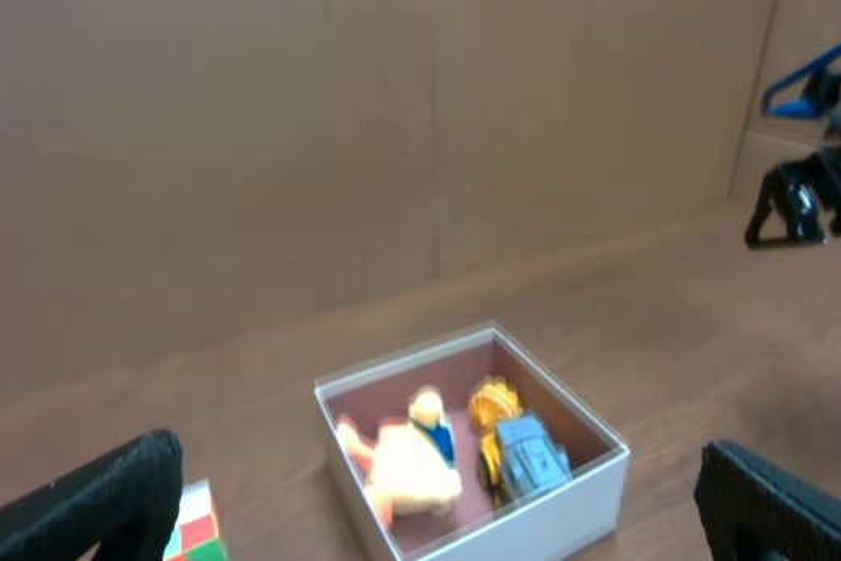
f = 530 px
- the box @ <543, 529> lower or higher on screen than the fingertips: lower
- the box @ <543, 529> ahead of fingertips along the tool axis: 7 inches
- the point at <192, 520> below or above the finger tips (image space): below
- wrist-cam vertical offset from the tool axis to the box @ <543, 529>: 10 inches down
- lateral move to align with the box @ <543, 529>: 3 inches right
